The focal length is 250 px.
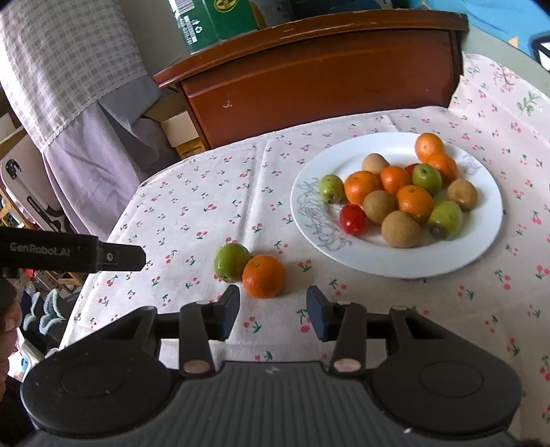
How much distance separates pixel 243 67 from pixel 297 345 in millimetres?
358

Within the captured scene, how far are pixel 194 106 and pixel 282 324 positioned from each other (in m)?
0.36

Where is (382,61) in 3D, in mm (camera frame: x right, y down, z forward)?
(160, -246, 285)

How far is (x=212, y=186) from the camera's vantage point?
33.9 cm

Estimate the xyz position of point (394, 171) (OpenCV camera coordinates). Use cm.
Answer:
(10.7, -5.2, 20.1)

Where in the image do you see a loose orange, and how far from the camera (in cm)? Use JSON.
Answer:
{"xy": [262, 275], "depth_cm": 18.0}

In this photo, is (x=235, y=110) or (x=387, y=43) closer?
(x=387, y=43)

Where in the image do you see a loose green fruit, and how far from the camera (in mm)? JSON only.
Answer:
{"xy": [232, 261], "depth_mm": 197}

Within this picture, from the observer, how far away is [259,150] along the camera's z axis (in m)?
0.37

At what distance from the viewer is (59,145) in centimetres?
43.4

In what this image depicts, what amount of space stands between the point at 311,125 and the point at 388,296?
0.30m

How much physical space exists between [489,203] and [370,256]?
127 mm

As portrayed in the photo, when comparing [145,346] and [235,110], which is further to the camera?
[235,110]

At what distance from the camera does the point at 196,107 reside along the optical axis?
0.37m

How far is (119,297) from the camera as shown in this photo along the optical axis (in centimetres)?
24.0

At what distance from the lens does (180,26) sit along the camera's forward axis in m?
0.27

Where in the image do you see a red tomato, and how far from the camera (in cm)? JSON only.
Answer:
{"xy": [352, 219], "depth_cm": 19.1}

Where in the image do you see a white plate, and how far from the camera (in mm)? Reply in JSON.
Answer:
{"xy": [480, 248], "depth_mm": 139}

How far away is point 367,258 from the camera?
6.78 inches

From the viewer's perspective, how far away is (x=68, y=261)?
10.5cm

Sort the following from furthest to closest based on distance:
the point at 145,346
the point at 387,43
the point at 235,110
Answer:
the point at 235,110 → the point at 387,43 → the point at 145,346
